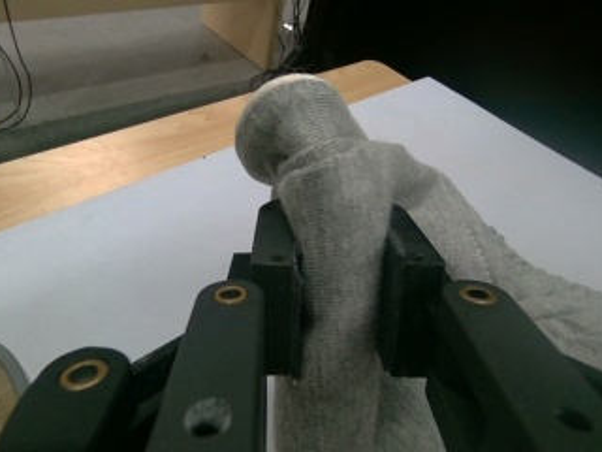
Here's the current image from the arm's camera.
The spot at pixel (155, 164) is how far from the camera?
41 centimeters

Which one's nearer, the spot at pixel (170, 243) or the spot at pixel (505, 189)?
the spot at pixel (170, 243)

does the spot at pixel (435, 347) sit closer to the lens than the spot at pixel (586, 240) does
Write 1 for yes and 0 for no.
1

